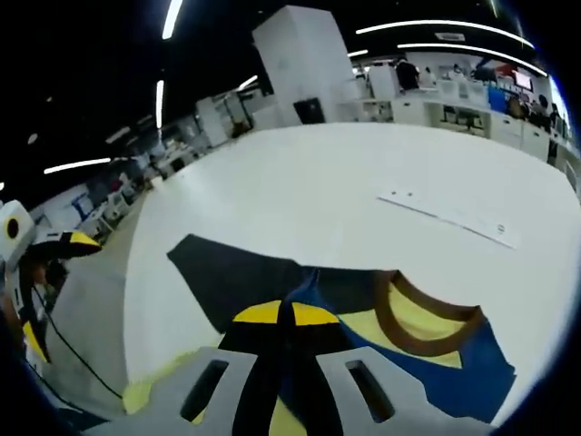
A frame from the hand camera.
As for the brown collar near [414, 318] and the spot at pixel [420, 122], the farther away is the spot at pixel [420, 122].
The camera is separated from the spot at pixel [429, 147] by 438 mm.
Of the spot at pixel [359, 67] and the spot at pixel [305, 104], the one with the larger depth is the spot at pixel [359, 67].
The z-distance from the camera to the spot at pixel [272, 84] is 2710 mm.
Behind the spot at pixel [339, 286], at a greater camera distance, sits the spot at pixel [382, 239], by 41 mm.
